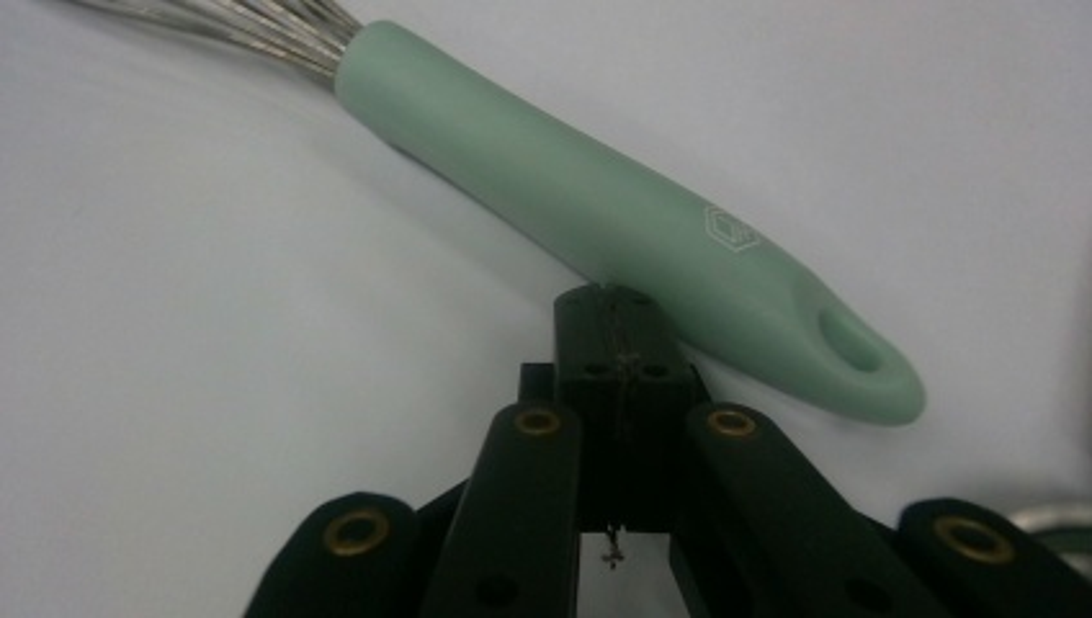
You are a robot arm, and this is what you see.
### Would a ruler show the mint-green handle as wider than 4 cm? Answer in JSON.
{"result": false}

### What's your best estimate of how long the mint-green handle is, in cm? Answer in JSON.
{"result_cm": 13.3}

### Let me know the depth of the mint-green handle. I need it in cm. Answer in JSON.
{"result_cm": 8.9}

